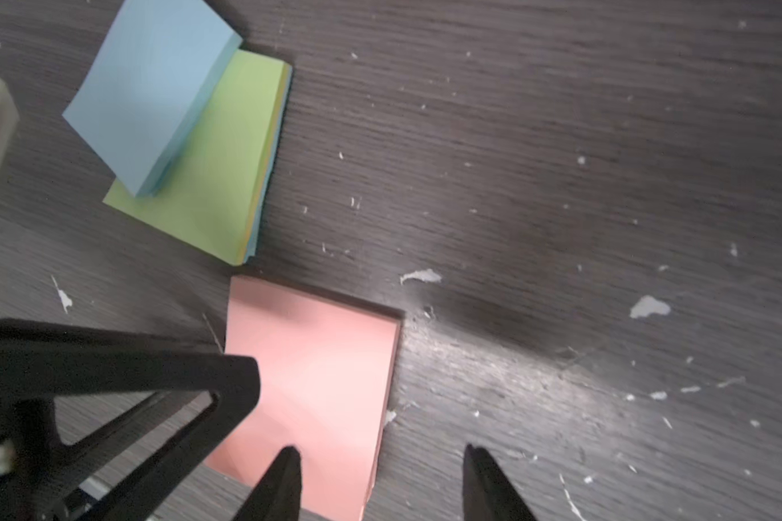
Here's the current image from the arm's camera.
Seen from the wrist camera, the pink page is offset from the fingertips by 27 millimeters left.
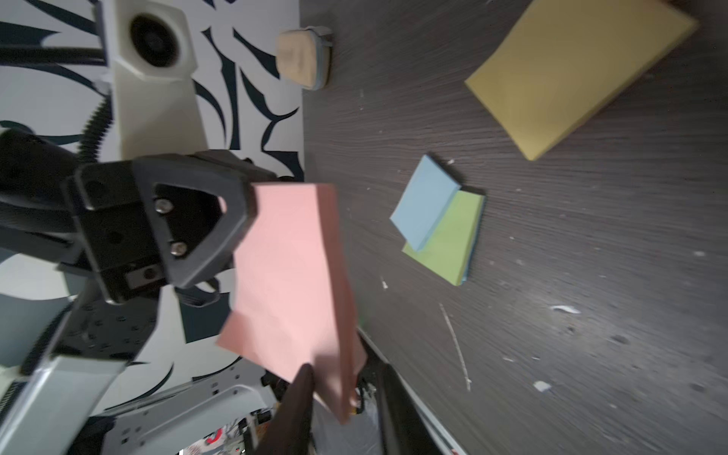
Seen from the wrist camera, the pink page is offset from the fingertips by 24 millimeters left.
